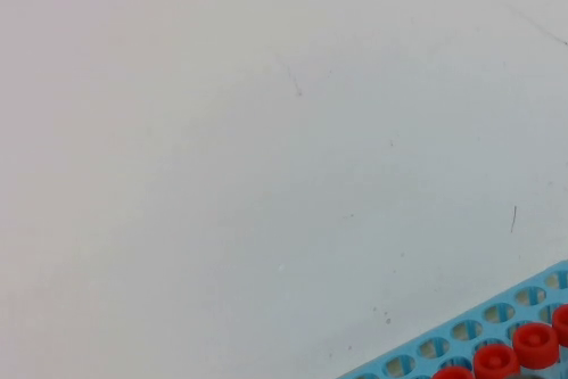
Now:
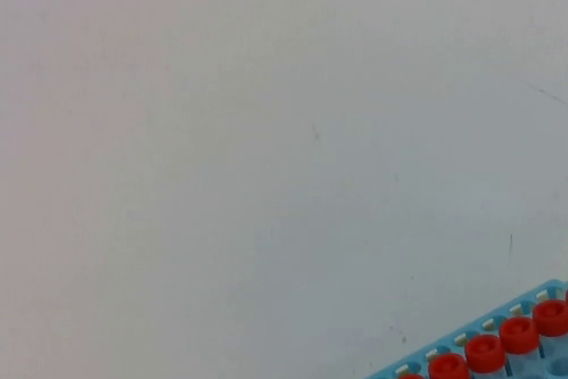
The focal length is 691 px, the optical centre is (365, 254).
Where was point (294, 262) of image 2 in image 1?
[269, 241]
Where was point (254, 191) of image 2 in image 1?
[223, 158]
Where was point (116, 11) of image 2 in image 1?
out of view
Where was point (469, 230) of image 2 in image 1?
[472, 203]
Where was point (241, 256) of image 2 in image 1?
[206, 235]
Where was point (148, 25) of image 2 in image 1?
out of view
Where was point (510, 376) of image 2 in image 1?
out of view
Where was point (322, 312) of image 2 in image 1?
[300, 296]
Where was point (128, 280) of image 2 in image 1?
[65, 265]
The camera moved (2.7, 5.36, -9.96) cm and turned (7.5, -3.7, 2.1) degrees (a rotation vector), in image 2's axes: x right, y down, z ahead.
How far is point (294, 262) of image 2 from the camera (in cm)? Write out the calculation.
Match in image 1: (269, 241)
Lens distortion: small
Without the rotation = (269, 241) rotated by (-7.5, 3.7, -2.1) degrees = (315, 334)
Shift in y = 334 - 262 = 72 px
Pixels from centre = 334 - 254 = 80 px
Depth = (focal length * move down - pixels from centre * move ahead) / shift = (691 * 5.36 - 80 * (-9.96)) / 72 = (3703.76 - (-796.8)) / 72 = 4500.56 / 72 = 62.5 cm
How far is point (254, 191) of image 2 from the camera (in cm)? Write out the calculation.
Match in image 1: (223, 158)
Lens distortion: small
Without the rotation = (223, 158) rotated by (-7.5, 3.7, -2.1) degrees = (268, 254)
Shift in y = 254 - 191 = 63 px
Pixels from centre = 254 - 254 = 0 px
Depth = (focal length * move down - pixels from centre * move ahead) / shift = (691 * 5.36 - 0 * (-9.96)) / 63 = (3703.76 - 0) / 63 = 3703.76 / 63 = 58.8 cm
